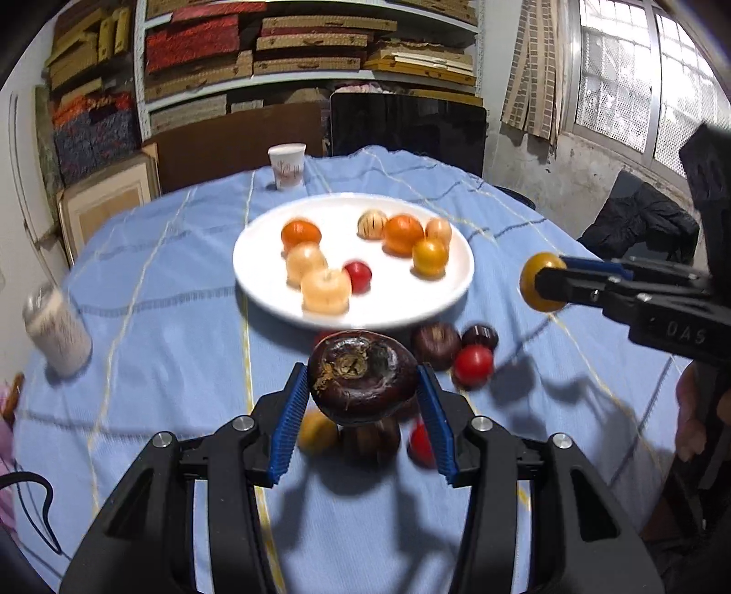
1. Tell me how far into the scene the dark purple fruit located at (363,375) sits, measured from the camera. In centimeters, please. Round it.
11
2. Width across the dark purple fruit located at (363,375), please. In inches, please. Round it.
2
